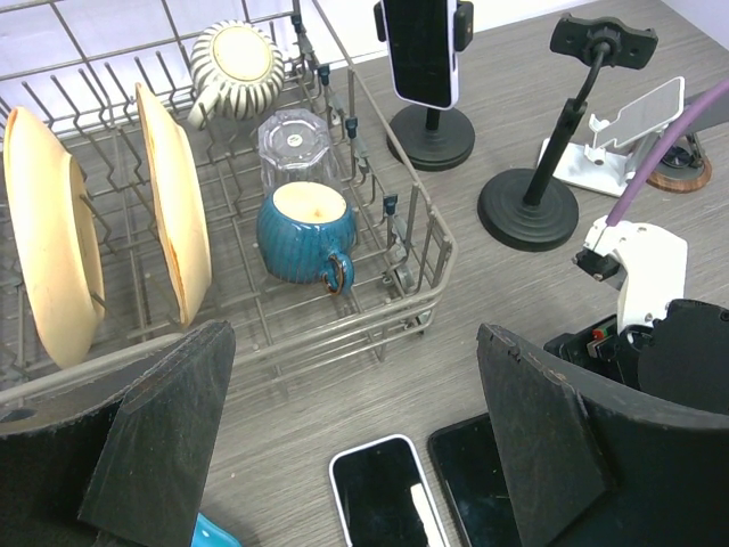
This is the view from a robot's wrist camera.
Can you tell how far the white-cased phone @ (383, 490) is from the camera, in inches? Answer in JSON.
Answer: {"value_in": 14}
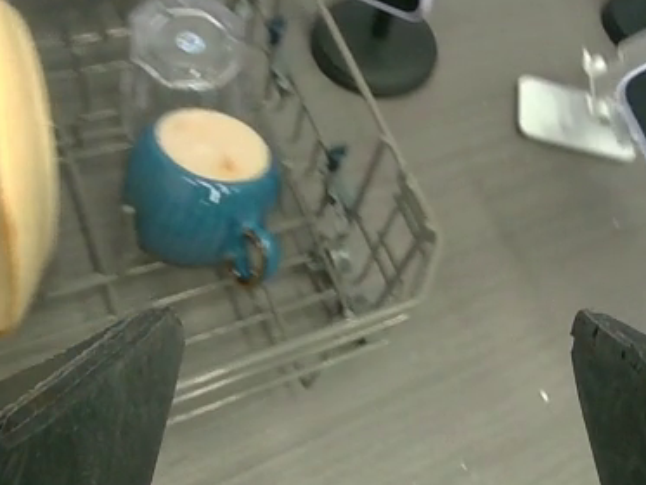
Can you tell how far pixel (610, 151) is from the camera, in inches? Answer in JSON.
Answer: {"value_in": 22}
